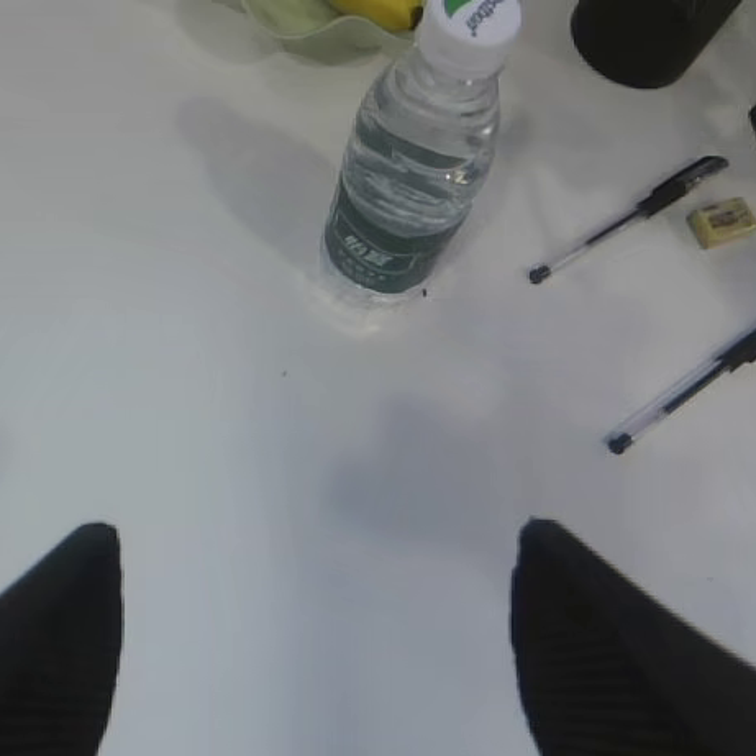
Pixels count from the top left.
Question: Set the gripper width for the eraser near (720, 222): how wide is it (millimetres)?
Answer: 24 millimetres

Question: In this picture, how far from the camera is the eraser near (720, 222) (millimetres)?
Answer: 456 millimetres

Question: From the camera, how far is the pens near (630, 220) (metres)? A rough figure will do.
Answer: 0.46 metres

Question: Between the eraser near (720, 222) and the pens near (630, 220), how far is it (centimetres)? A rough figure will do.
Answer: 5 centimetres

